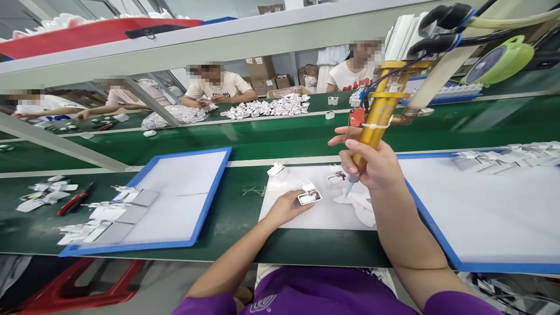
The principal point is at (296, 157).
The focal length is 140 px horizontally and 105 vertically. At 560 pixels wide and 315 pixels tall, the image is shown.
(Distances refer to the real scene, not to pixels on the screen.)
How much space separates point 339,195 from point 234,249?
11.45 inches

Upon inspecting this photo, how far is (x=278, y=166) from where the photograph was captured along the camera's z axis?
0.418 m

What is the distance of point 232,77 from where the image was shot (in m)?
1.052

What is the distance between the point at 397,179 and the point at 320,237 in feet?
0.906

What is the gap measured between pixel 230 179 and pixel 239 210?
0.522ft

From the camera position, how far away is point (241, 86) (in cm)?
106.9

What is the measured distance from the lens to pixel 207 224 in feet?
1.330

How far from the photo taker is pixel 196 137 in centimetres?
100.0

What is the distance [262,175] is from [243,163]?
0.119m

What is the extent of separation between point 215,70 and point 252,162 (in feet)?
2.933

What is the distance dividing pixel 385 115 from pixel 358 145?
0.168 feet

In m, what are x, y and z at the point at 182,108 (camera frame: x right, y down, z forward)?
(-0.843, -0.476, 1.049)

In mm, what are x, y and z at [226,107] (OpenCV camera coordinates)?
(-520, -494, 1064)

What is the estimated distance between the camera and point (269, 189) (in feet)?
1.472

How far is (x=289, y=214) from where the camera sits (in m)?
0.335

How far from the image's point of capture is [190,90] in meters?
1.072

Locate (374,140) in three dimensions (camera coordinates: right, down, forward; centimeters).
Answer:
(10.1, -2.8, 18.4)

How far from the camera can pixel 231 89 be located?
1088mm
